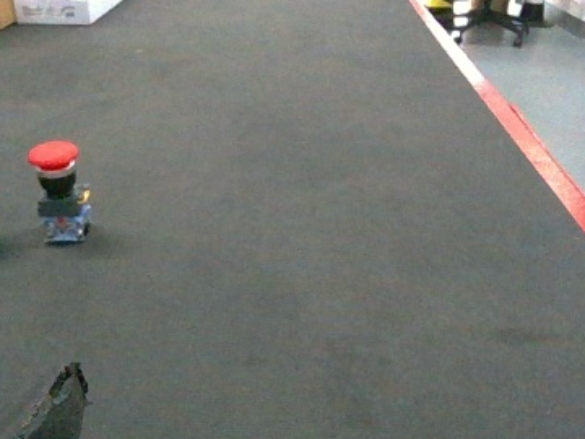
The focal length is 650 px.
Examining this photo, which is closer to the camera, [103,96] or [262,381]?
[262,381]

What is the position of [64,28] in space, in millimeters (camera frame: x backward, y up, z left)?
(-1151, 336, 402)

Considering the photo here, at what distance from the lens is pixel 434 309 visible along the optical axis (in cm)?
46.9

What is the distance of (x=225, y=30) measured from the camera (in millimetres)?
1156

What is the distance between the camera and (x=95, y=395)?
0.388 meters

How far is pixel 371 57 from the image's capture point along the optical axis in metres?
1.028

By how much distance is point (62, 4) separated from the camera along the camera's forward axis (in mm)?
1162

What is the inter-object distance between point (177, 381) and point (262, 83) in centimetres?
58.9

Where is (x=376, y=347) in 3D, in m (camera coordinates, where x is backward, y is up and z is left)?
(-0.433, -0.085, -0.055)

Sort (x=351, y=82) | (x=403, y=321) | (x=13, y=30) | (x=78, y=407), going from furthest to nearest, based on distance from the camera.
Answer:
(x=13, y=30)
(x=351, y=82)
(x=403, y=321)
(x=78, y=407)

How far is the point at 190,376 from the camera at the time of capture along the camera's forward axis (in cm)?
40.5

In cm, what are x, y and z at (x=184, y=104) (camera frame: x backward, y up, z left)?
(-83.7, 14.6, 13.8)

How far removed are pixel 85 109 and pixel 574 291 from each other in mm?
604

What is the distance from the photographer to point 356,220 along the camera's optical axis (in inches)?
23.05

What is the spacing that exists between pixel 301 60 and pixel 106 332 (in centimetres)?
66.6

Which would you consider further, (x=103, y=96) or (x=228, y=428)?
(x=103, y=96)

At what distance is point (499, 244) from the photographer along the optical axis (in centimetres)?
55.2

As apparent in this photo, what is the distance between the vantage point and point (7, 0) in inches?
44.97

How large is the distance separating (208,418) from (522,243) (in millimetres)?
317

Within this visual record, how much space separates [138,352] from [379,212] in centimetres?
26.9

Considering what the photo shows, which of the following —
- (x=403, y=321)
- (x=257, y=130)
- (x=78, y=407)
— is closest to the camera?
(x=78, y=407)

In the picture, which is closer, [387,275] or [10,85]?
[387,275]

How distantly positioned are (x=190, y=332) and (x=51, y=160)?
0.177 meters
